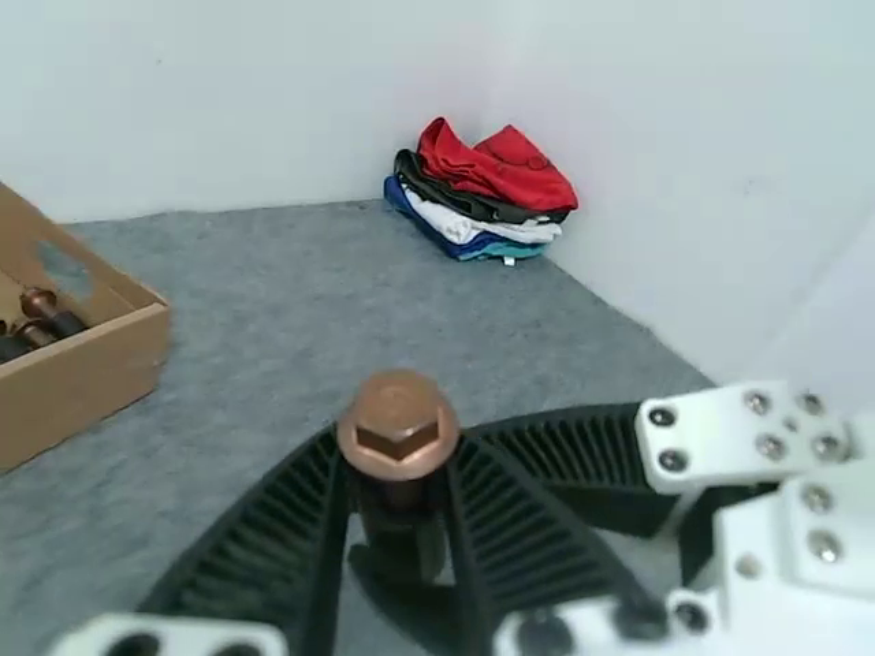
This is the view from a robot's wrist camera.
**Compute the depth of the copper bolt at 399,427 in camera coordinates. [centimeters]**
11.3 cm

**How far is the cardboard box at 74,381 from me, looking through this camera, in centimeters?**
31.8 cm

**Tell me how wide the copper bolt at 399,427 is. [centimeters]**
2.1 cm

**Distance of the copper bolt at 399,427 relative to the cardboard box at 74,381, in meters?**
0.272 m

